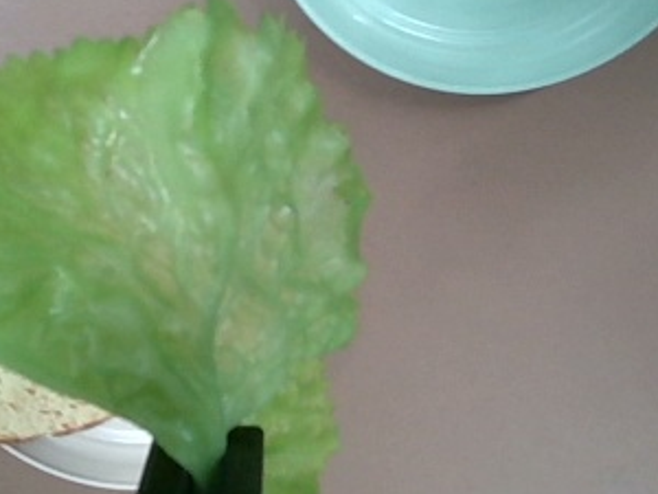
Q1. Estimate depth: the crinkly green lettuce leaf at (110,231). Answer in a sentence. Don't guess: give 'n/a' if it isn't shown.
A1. The estimated depth of the crinkly green lettuce leaf at (110,231) from the camera is 5.4 inches.

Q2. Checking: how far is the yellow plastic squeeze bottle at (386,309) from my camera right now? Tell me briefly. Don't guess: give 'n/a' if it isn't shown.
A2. n/a

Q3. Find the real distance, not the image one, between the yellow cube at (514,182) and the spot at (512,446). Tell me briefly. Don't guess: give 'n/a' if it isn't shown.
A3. n/a

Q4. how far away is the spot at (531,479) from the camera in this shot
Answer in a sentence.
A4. The spot at (531,479) has a depth from the camera of 20.4 inches.

